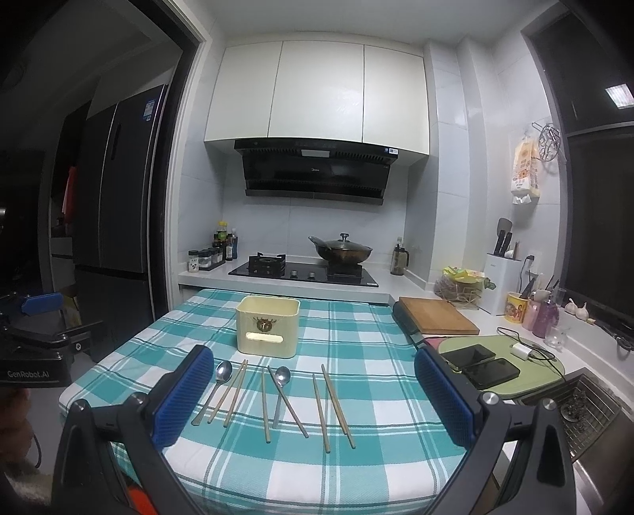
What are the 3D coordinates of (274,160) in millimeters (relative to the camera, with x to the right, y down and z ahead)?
(-225, -667, 1306)

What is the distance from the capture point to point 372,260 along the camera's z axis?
1623mm

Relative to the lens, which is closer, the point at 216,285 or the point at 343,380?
the point at 343,380

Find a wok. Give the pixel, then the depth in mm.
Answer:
(341,251), 1216 mm

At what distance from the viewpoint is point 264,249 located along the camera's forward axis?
1641 millimetres

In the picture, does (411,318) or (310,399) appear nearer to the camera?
(310,399)

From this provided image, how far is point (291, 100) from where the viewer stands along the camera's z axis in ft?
3.503

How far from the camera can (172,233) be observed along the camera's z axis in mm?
1004

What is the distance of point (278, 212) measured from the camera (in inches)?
62.32

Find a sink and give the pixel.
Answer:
(583, 404)

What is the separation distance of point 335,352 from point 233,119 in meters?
1.264

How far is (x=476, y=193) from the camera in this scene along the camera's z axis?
3.123 feet

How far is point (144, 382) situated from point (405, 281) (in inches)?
51.12

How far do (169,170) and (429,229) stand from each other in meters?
1.315

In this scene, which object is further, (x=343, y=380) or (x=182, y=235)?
(x=182, y=235)

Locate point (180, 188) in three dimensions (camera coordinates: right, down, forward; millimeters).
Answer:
(-642, -416, 1005)

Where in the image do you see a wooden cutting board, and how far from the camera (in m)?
[436, 321], 0.703 m

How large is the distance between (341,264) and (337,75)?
1087 mm

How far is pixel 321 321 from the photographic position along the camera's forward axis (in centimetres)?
86.9

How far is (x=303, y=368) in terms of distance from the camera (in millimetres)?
575
